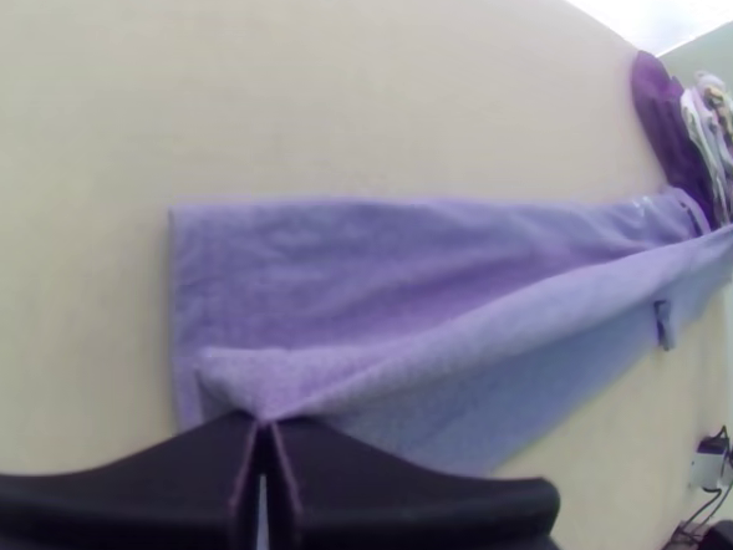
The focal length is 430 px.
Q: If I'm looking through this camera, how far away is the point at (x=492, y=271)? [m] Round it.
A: Somewhere near 0.24 meters.
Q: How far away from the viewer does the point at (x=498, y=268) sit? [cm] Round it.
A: I'd say 24 centimeters.
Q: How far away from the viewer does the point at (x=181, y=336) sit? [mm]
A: Roughly 168 millimeters.
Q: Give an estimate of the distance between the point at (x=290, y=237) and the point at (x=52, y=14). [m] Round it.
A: 0.19 meters or so.
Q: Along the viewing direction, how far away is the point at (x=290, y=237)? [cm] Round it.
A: Maybe 19 centimeters.
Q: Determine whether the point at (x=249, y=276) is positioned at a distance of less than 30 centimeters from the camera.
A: Yep.
